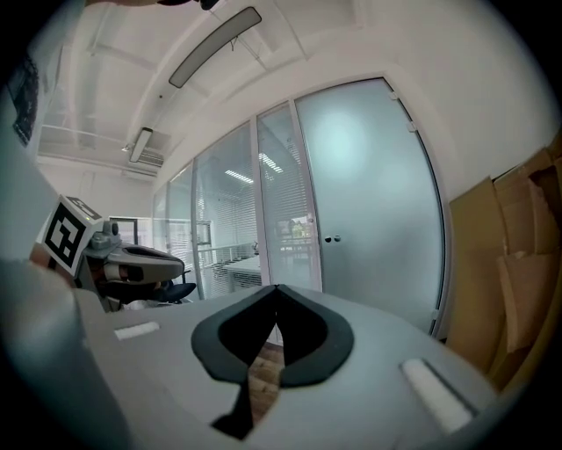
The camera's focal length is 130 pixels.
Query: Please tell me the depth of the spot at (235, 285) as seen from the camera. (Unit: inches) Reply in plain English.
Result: Around 46.1 in.
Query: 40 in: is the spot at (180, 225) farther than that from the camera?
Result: yes
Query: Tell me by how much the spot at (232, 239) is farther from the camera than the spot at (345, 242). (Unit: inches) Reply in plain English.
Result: It's 15.7 in farther away.
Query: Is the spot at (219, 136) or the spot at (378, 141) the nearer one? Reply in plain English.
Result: The spot at (378, 141) is nearer.
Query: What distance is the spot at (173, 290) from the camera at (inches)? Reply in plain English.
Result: Its depth is about 48.8 in.
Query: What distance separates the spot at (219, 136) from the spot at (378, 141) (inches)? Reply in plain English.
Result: About 62.5 in.
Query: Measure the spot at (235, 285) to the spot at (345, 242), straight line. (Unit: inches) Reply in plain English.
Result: 41.2 in or so.
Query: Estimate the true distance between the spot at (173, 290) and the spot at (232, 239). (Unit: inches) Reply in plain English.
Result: ~42.5 in
